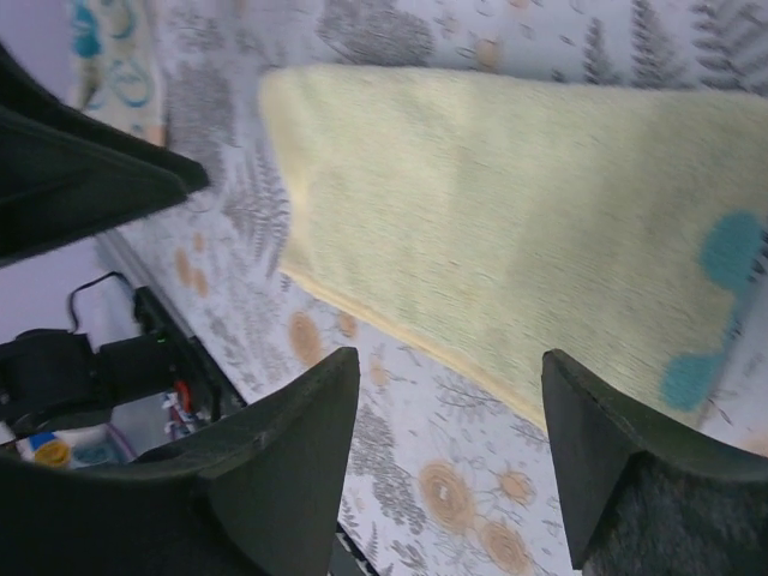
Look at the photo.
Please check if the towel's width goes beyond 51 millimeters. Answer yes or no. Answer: Yes.
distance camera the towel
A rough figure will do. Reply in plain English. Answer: 191 millimeters from the camera.
